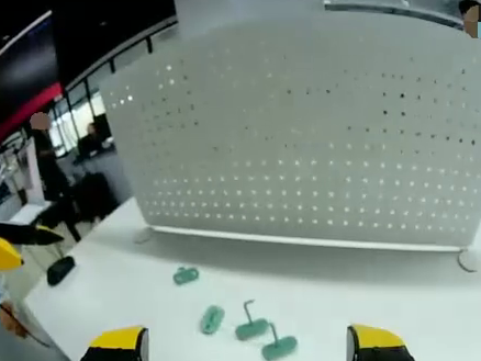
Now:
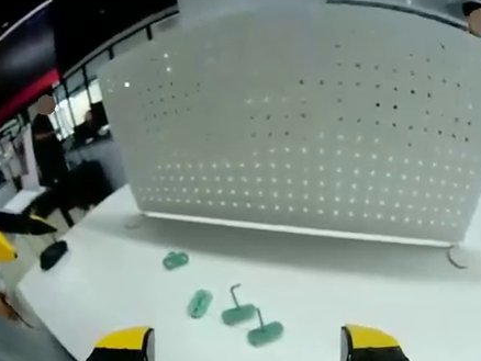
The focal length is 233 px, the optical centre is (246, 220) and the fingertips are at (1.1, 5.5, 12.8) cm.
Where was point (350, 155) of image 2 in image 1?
[358, 164]
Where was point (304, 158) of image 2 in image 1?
[311, 169]
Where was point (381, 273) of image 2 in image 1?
[392, 282]
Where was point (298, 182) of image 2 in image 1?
[307, 193]
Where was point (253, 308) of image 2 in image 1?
[266, 323]
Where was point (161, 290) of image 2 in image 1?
[172, 306]
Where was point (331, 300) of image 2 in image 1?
[343, 310]
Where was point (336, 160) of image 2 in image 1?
[344, 170]
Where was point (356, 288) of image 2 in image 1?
[368, 297]
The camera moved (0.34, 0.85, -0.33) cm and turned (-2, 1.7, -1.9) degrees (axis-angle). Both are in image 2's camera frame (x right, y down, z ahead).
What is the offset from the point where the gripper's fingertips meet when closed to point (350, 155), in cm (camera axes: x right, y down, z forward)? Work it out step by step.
Match in image 1: (358, 164)
Lens distortion: too large to triangulate
Depth by eye: about 30.3 cm
Right of the camera: about 15.0 cm
Down from the camera: about -9.5 cm
From the fingertips = (right, down, depth) - fingertips = (15.0, -9.5, 30.3) - (1.1, 5.5, 12.8) = (13.9, -15.0, 17.5) cm
If I closed now, would that point be between the fingertips? no
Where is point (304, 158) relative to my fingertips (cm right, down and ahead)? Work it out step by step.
Match in image 1: (311, 169)
Lens distortion: small
Corrected for the turn = (311, 169) rotated by (2, -1.7, 1.9) degrees = (306, 163)
Shift in y = 163 - 158 = 5 px, too small to triangulate
Depth by eye: about 33.1 cm
Right of the camera: about 8.6 cm
Down from the camera: about -9.3 cm
From the fingertips = (right, down, depth) - fingertips = (8.6, -9.3, 33.1) - (1.1, 5.5, 12.8) = (7.5, -14.8, 20.3) cm
If I closed now, would that point be between the fingertips? no
